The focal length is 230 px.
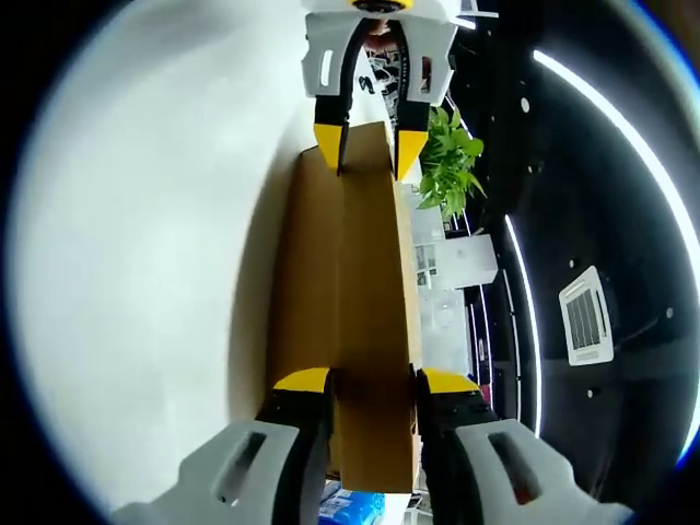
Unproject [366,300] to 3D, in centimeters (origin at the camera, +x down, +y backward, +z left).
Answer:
(1.9, -13.0, 0.0)

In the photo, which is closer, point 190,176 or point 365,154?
point 190,176

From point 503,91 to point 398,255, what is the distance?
172.75 inches

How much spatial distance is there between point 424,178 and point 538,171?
10.376ft

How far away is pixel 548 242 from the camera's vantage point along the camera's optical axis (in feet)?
8.631

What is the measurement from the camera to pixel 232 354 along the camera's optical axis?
0.393 feet

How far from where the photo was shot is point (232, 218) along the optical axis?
0.450 ft

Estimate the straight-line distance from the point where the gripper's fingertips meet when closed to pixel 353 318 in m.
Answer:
0.032

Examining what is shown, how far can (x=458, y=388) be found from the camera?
8.1 centimetres

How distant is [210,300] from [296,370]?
0.224 feet

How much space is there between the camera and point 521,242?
346.9cm

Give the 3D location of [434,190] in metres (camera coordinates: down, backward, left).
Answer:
(-0.243, -0.684, -0.214)

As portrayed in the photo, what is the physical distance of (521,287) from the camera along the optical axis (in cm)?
377.5

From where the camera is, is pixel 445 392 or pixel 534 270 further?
pixel 534 270

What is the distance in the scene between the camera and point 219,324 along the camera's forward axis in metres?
0.115

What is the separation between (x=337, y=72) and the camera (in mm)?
114

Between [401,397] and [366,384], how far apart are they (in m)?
0.020

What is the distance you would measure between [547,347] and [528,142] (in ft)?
10.605

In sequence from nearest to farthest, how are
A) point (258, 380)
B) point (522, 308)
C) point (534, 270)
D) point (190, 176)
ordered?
1. point (190, 176)
2. point (258, 380)
3. point (534, 270)
4. point (522, 308)

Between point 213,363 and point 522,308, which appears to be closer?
point 213,363

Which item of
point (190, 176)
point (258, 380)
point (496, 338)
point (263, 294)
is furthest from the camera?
point (496, 338)

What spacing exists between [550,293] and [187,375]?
3.912 m

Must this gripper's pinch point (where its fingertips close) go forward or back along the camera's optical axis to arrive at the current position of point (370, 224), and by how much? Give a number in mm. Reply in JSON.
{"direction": "forward", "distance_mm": 24}

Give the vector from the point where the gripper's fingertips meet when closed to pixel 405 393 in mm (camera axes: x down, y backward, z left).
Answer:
(8, 26, -8)

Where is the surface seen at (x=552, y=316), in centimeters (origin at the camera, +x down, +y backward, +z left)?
(75.9, -262.2, -283.8)

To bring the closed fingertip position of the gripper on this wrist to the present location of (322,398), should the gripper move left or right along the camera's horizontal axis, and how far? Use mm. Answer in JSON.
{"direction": "left", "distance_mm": 29}

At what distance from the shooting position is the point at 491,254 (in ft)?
16.486
